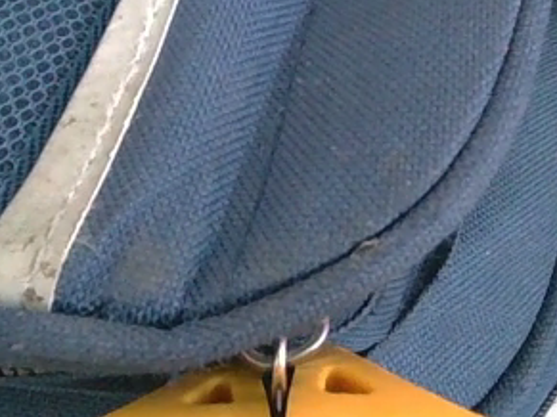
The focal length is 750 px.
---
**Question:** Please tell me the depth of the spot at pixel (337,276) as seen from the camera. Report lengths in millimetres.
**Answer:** I'd estimate 79 mm.

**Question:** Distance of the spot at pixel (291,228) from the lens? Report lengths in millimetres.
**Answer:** The depth is 82 mm.

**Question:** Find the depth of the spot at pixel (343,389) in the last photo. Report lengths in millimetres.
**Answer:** About 85 mm.

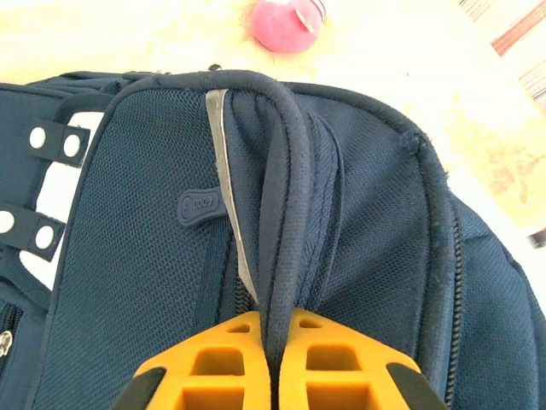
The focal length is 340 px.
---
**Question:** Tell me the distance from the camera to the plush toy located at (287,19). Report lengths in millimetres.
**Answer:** 393 mm, roughly.

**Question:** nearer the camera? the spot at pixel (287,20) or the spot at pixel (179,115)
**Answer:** Going with the spot at pixel (179,115).

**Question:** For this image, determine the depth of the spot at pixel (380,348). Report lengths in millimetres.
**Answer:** Roughly 68 mm.

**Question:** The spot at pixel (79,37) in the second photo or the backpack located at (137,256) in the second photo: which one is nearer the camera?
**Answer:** The backpack located at (137,256) in the second photo sits closer.

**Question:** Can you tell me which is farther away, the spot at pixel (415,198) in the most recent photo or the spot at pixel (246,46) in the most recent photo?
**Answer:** The spot at pixel (246,46) in the most recent photo is more distant.

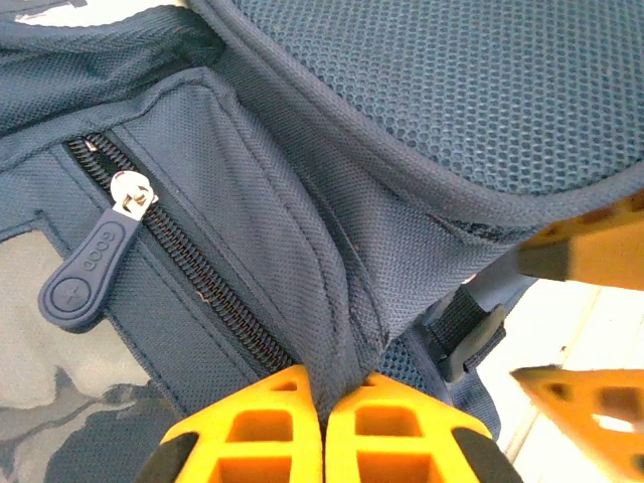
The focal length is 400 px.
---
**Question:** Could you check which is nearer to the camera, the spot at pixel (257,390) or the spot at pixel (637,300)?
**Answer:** The spot at pixel (257,390) is closest.

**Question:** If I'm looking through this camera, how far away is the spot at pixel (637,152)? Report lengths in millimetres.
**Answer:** The spot at pixel (637,152) sits about 75 mm away.

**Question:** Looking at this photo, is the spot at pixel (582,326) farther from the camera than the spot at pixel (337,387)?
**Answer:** yes

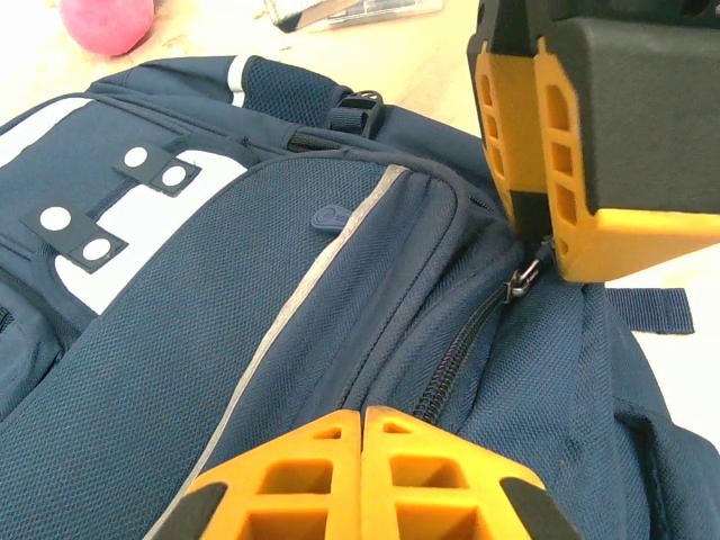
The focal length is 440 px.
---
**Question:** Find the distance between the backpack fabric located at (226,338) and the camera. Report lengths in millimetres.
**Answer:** Depth: 153 mm.

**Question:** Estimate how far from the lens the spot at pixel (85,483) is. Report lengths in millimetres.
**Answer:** I'd estimate 131 mm.

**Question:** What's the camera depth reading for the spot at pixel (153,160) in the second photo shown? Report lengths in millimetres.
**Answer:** Around 127 mm.

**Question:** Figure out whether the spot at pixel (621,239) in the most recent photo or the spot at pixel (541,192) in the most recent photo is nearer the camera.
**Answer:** The spot at pixel (621,239) in the most recent photo, by the look of it.

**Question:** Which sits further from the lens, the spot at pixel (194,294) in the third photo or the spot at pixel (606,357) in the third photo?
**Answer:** The spot at pixel (606,357) in the third photo, by depth.

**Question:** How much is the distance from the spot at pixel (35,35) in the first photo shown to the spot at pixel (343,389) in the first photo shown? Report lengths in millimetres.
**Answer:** The distance is about 55 mm.

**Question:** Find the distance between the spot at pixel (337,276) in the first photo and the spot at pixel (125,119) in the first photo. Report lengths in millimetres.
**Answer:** About 29 mm, straight-line.

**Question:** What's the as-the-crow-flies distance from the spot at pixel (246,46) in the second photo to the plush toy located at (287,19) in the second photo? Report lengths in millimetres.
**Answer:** About 72 mm.

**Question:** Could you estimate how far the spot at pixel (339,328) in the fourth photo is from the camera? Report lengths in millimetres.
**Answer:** About 151 mm from the camera.

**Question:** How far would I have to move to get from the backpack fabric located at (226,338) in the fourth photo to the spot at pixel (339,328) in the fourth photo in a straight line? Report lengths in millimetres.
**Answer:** The distance is about 40 mm.

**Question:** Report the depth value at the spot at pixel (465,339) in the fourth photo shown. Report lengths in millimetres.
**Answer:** 133 mm from the camera.

